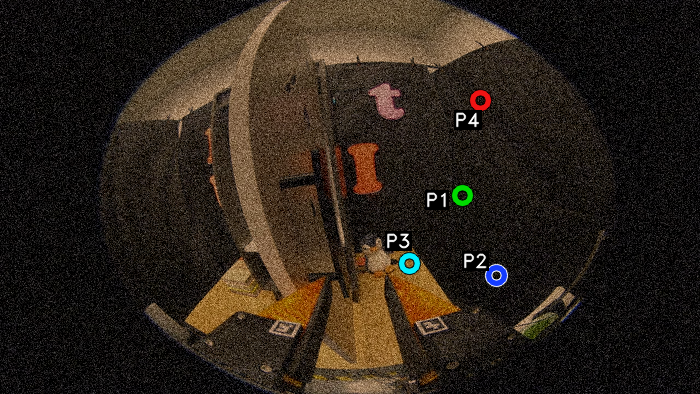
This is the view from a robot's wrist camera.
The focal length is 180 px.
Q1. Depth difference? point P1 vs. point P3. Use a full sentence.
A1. The depth gap between point P3 and the farther point P1 is 14.2 centimeters.

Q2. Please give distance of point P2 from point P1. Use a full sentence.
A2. The segment joining point P2 and point P1 has a length of 61.0 centimeters.

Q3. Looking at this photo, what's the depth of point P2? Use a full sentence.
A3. The picture puts point P2 at a depth of 72.4 centimeters.

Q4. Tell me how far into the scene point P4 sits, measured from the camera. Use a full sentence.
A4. The camera depth at point P4 is 59.6 centimeters.

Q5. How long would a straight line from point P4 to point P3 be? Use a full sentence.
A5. Going straight from point P4 to point P3 covers 102.6 centimeters.

